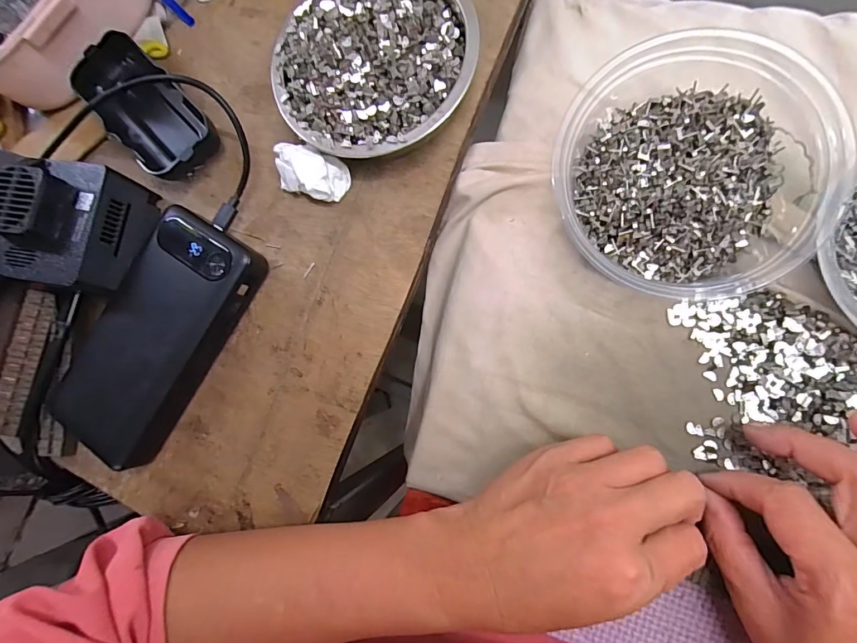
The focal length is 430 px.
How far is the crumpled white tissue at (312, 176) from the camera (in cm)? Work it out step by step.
Opposite edges: (274, 162), (351, 184)
Actual size ≈ 4.9 cm
Size in the image = sqrt((351 - 274)^2 + (184 - 162)^2) = 80 px
Depth = focal length * actual size / size in the image = 430 * 4.9 / 80 = 26.3 cm
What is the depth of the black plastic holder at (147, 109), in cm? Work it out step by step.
Opposite edges: (89, 45), (197, 167)
Actual size ≈ 10.8 cm
Size in the image = sqrt((197 - 89)^2 + (167 - 45)^2) = 163 px
Depth = focal length * actual size / size in the image = 430 * 10.8 / 163 = 28.5 cm
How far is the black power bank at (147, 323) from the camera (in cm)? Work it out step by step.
Opposite edges: (225, 231), (90, 450)
Actual size ≈ 15.7 cm
Size in the image = sqrt((225 - 90)^2 + (450 - 231)^2) = 257 px
Depth = focal length * actual size / size in the image = 430 * 15.7 / 257 = 26.3 cm
